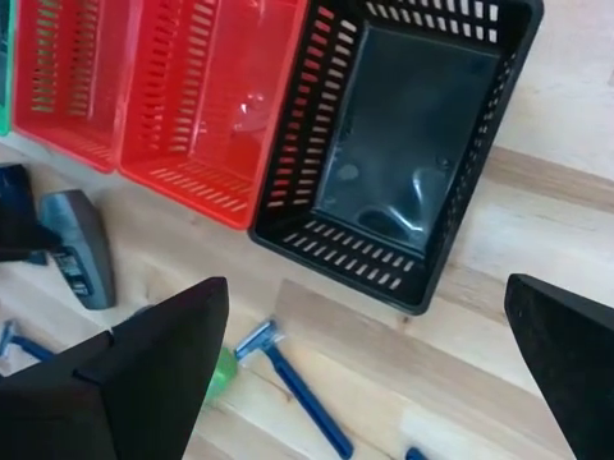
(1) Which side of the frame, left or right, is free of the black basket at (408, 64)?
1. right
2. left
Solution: 2. left
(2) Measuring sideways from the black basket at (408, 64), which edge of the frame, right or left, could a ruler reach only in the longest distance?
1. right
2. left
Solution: 2. left
